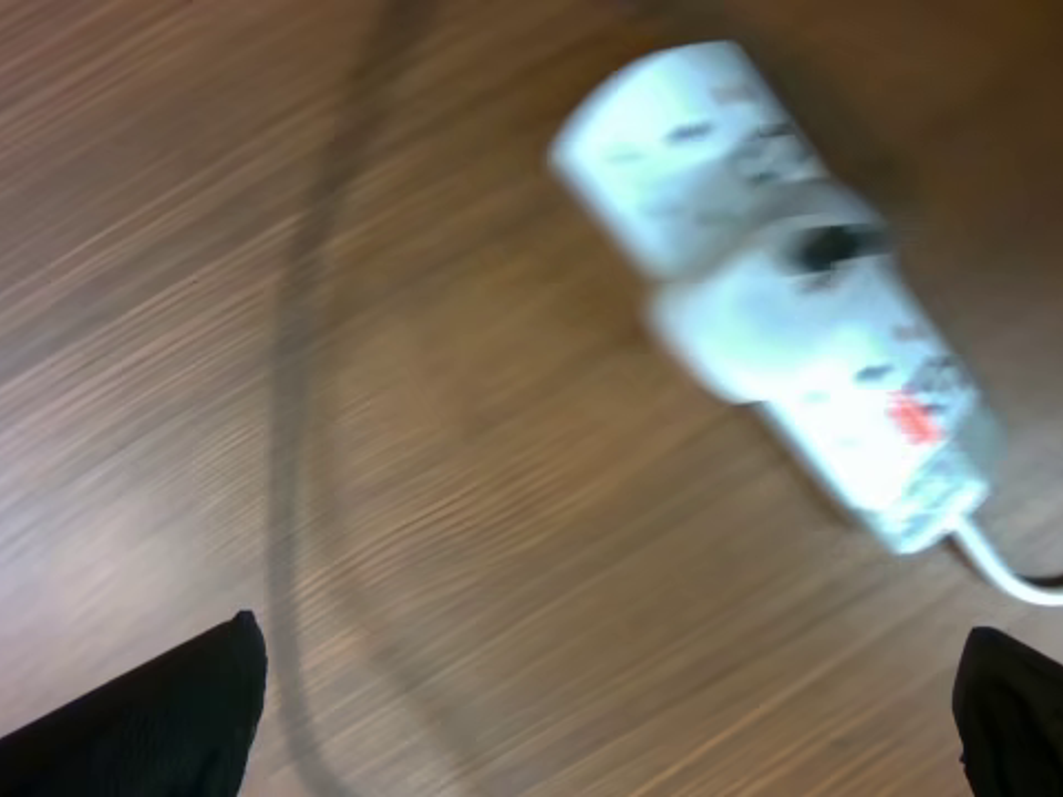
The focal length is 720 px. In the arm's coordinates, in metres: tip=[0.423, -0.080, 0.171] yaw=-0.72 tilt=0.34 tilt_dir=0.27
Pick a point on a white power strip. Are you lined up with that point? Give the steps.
White power strip: at (787, 317)
Spot straight below the gripper: (520, 420)
Error right in the picture ≈ 0.077 m
Error up in the picture ≈ 0.041 m
Picture right, in the arm's axes = (cos(yaw), sin(yaw)) = (cos(-0.72), sin(-0.72)) = (0.752, -0.659)
Picture up, in the arm's axes = (-sin(yaw), cos(yaw)) = (0.659, 0.752)
Move = error right × picture right + error up × picture up = 0.077 × (0.752, -0.659) + 0.041 × (0.659, 0.752) = (0.085, -0.020) m
Target = tip + move = (0.423, -0.080) + (0.085, -0.020) = (0.508, -0.100) m
Distance to move = √(0.085² + (-0.020)²) = 0.087 m
Lined up (within 0.02 m)? 0.087 ≥ 0.02, so no
